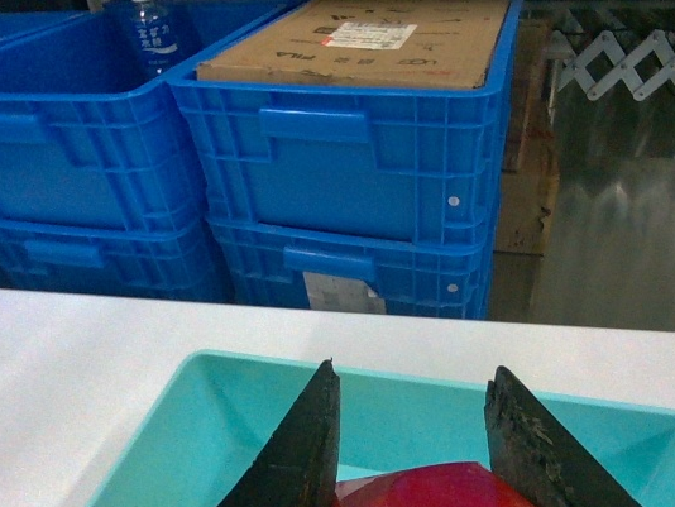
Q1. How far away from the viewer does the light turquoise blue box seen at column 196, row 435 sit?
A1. around 13 in

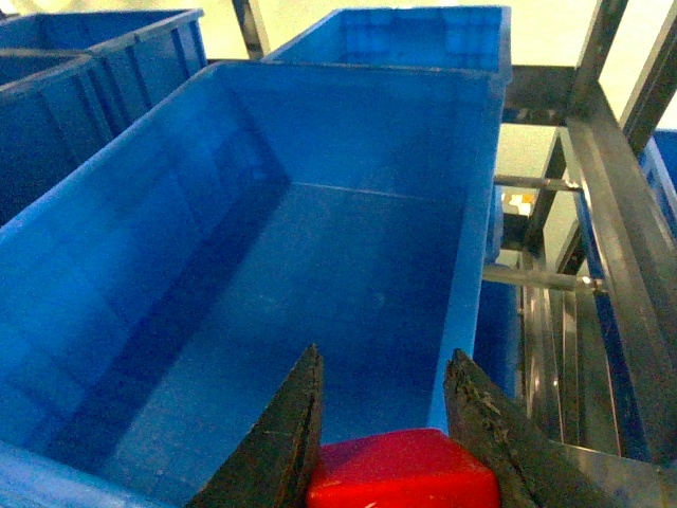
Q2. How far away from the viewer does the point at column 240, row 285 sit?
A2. around 18 in

